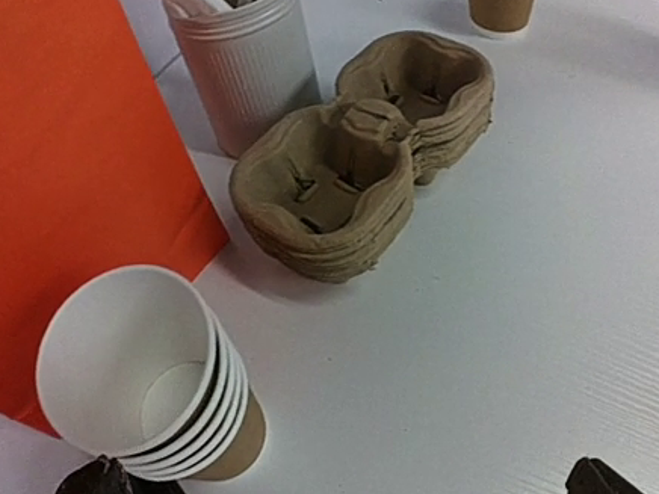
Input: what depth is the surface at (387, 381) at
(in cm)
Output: 32.6
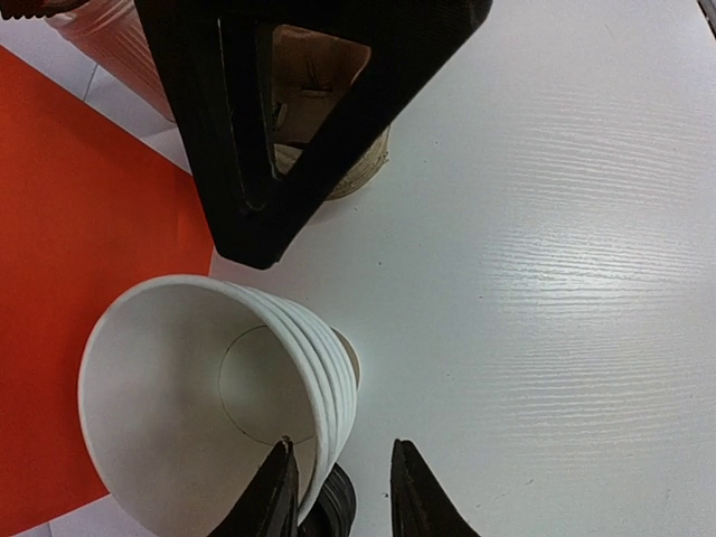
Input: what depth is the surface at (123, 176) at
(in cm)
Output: 17.5
